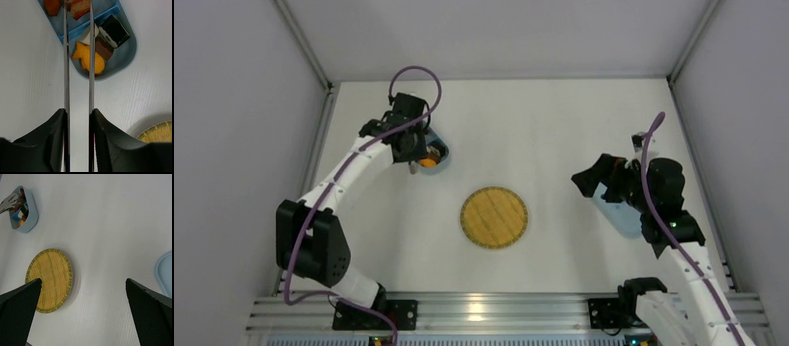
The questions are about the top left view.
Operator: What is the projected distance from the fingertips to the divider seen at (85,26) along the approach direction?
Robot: It's 14.0 centimetres.
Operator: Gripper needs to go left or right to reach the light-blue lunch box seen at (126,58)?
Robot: Hmm, right.
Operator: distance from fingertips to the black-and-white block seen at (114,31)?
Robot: Close to 13.3 centimetres.
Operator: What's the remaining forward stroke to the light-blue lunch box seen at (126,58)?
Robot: Estimated 12.0 centimetres.
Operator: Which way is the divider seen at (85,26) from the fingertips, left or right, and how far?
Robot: For the divider seen at (85,26): 0.9 centimetres to the right.
